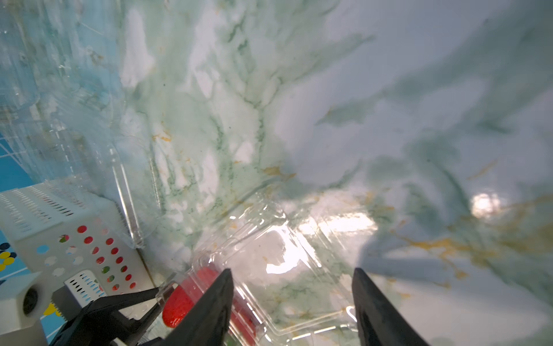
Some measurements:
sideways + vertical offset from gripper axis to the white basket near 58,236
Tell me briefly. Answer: Move 9.7 in left and 2.5 in down.
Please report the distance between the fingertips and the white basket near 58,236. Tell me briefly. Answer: 10.7 in.
